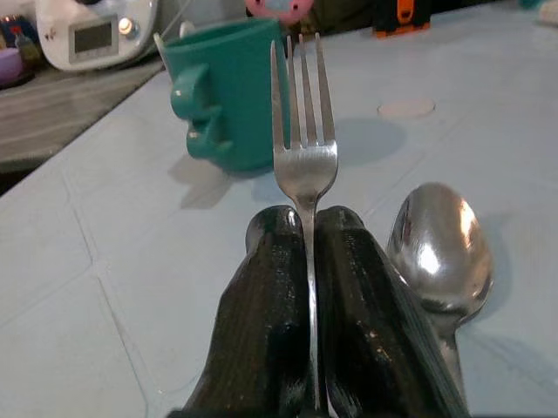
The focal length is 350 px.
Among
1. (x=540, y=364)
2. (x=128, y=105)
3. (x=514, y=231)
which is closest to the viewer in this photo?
(x=540, y=364)

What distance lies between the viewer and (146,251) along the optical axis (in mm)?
205

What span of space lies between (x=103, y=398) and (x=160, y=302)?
46mm

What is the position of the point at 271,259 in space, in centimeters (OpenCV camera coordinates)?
(-0.2, 1.1, 7.0)

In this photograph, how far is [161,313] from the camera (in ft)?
0.538

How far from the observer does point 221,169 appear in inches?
9.71

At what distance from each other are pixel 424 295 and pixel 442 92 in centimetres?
24.4

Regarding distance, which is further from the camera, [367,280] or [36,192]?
[36,192]

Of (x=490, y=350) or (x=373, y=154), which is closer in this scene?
(x=490, y=350)

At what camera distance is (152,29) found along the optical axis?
704 mm

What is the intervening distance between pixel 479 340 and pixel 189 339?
111 mm

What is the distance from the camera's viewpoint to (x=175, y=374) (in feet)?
0.451

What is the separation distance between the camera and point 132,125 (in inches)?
15.92

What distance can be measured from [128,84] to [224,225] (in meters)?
0.473

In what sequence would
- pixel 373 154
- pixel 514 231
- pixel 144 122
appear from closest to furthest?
pixel 514 231, pixel 373 154, pixel 144 122

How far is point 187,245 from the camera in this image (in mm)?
203

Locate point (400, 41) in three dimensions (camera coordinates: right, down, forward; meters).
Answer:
(0.163, -0.218, 0.478)

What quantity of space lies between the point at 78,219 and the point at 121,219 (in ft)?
0.122

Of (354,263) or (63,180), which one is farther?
(63,180)

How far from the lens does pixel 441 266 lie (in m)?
0.128

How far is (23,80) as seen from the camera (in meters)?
0.809

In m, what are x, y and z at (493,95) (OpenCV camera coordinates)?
(0.173, -0.087, 0.288)

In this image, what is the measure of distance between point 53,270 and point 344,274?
205 mm
